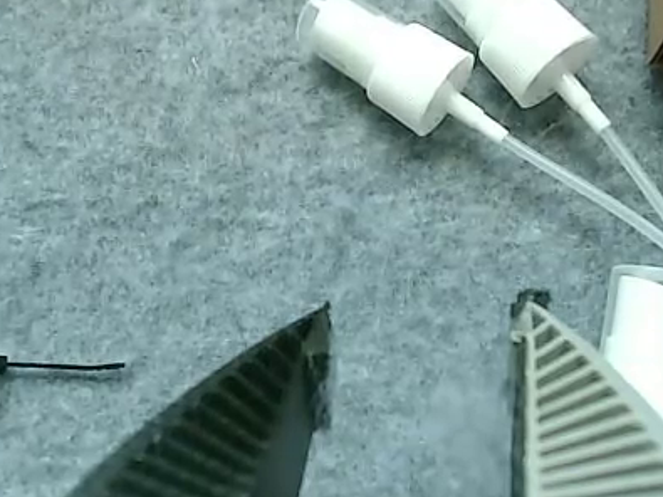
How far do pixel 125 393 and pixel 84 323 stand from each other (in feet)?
0.07

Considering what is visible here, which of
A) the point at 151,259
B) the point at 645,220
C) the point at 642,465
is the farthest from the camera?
the point at 151,259

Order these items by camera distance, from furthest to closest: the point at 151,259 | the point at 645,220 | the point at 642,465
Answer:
the point at 151,259 > the point at 645,220 > the point at 642,465

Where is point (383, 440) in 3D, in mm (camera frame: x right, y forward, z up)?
(13, 184, -46)

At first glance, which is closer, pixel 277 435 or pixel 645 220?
pixel 277 435

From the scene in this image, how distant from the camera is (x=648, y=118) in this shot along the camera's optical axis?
186 millimetres

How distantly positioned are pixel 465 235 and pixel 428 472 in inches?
2.27

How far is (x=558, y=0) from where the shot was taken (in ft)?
0.64

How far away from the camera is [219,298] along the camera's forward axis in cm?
19.6

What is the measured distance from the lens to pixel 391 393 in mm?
186

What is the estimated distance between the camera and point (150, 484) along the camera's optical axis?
0.312 feet

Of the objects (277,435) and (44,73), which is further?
(44,73)

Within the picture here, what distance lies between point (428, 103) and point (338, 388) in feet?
0.24

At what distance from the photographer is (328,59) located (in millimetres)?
192

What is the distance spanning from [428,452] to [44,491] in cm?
9.7

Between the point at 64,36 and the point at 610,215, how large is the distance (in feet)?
0.51

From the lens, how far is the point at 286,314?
0.19 meters

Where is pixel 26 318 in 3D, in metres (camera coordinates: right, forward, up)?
(-0.081, 0.204, -0.018)

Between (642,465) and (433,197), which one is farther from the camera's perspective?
(433,197)

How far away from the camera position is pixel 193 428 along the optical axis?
10.7 cm

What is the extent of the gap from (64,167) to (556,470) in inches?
6.32

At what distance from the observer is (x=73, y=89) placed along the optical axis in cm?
21.2

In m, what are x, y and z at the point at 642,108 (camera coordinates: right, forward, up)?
(0.077, 0.187, 0.035)
